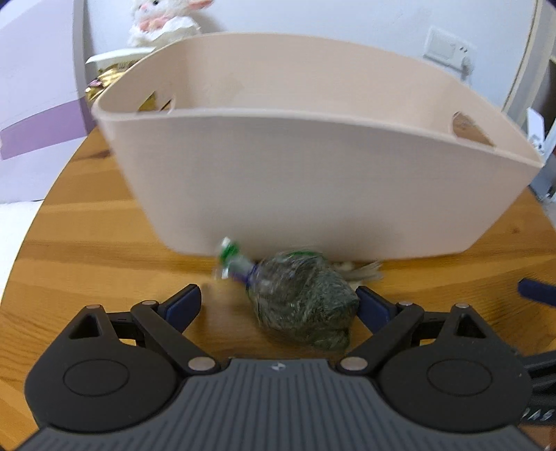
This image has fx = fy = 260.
Does the camera see point (271, 139) at a greater distance than the beige plastic bin at pixel (313, 187)?
(1) No (2) Yes
=> 1
What's the camera depth reading for point (405, 342)?
(1) 45 millimetres (2) 75 millimetres
=> 2
Say how much deeper point (239, 7) sits than point (182, 22).
(1) 120 millimetres (2) 75 millimetres
=> 2
I'm trying to figure out if point (250, 174) or point (441, 307) is closer to the camera. Which?
(1) point (250, 174) (2) point (441, 307)
=> 1
What's the distance from my viewpoint to point (357, 297)?
(1) 69 millimetres (2) 36 millimetres (3) 132 millimetres
=> 3
